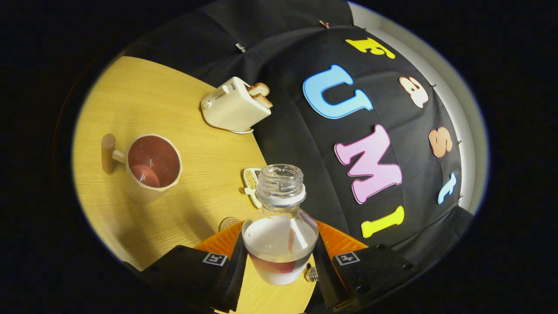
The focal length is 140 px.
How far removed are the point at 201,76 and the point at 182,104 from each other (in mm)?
687

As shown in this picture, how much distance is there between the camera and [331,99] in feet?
1.91

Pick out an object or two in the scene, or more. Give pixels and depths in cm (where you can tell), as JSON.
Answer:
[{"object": "tabletop", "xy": [130, 96]}, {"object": "small round coaster", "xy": [228, 223]}, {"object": "bottle", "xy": [280, 226], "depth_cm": 9.5}]

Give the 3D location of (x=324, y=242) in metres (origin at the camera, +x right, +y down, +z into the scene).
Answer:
(0.034, 0.072, 0.092)

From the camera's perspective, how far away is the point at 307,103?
615 mm

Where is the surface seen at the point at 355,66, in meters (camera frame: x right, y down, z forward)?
(0.396, -0.596, 0.520)

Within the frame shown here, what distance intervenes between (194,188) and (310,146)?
1.661 ft

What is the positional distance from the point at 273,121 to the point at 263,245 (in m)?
0.65

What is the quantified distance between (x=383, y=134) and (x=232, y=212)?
2.275 ft

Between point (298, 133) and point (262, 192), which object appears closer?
point (262, 192)

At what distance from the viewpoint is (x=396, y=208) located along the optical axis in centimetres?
53.5

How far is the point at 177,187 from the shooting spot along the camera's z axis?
22.3 centimetres

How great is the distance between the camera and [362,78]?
0.52 metres

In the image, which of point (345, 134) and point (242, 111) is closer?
point (242, 111)

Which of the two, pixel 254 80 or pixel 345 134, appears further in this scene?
pixel 254 80

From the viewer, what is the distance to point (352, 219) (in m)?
0.60

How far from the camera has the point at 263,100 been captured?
43.9cm

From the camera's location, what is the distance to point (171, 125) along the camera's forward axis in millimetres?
283
